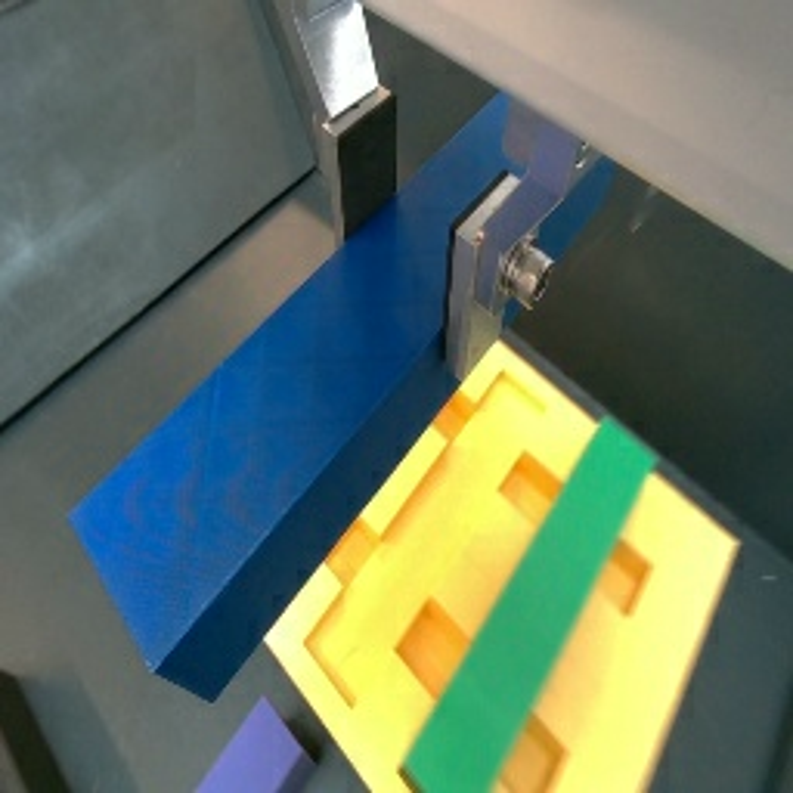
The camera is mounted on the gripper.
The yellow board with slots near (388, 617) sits 0.290 meters from the camera.
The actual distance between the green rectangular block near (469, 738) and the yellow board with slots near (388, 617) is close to 0.074 meters.
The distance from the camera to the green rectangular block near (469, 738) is 0.232 meters.
